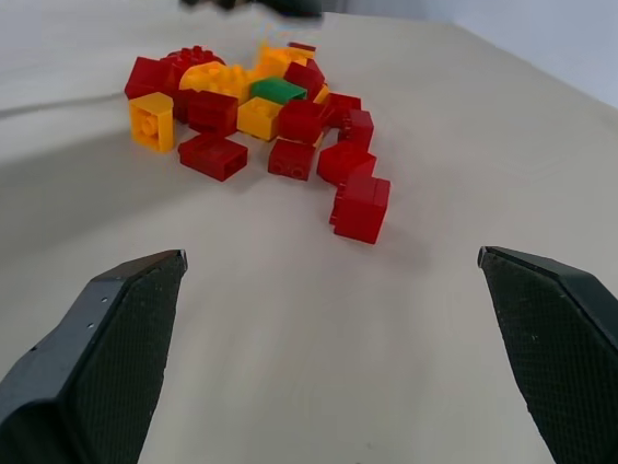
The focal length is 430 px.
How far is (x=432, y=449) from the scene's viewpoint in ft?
0.543

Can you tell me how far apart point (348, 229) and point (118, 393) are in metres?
0.205

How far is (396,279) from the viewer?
0.242 m

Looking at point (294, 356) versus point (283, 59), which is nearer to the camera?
point (294, 356)

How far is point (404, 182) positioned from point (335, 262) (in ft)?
0.377

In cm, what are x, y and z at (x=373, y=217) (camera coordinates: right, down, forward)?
(3.8, -0.9, 25.5)

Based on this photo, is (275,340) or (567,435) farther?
(275,340)

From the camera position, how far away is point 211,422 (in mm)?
162

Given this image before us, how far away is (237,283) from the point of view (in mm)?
222

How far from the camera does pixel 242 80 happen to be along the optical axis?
14.59 inches

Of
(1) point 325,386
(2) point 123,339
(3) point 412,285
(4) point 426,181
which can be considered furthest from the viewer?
(4) point 426,181

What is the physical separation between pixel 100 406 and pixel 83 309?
0.017 m

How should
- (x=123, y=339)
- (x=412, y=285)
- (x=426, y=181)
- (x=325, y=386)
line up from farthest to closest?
1. (x=426, y=181)
2. (x=412, y=285)
3. (x=325, y=386)
4. (x=123, y=339)

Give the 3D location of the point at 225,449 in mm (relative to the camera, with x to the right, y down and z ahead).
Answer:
(-30, 79, 155)

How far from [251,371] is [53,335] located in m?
0.125

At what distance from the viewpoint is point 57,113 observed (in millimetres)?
338

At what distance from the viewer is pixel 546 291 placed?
0.077 meters

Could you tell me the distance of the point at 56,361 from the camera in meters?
0.060

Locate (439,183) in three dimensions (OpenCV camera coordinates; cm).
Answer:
(10.2, -3.8, 33.5)

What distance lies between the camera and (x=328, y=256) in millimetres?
250

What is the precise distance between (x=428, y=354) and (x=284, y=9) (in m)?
0.254

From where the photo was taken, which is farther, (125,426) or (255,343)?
(255,343)

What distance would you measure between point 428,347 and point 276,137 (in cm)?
21.4
